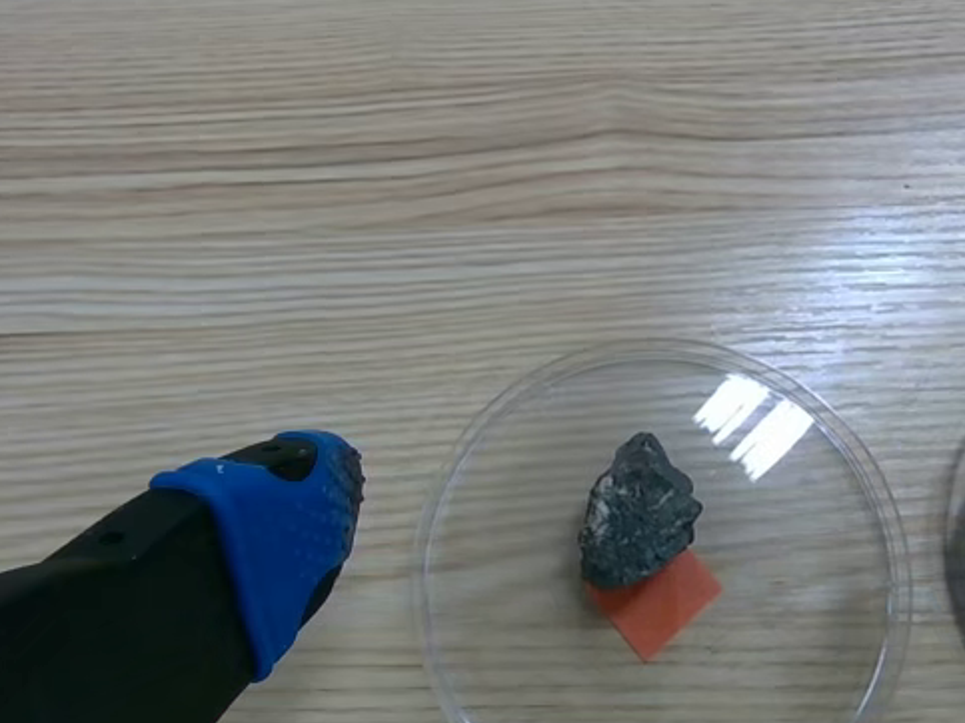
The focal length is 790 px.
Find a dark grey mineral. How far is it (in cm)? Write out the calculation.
Location: (642, 514)
Endpoints: (582, 556), (682, 474)
Span in the image = √((682 - 582)² + (556 - 474)²) = 129 px
Real span ≈ 2.4 cm
Distance from the camera = focal length × real span / span in the image = 790 × 2.4 / 129 = 14.7 cm
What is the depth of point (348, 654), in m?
0.15
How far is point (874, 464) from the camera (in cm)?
15.9
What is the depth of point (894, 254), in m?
0.17
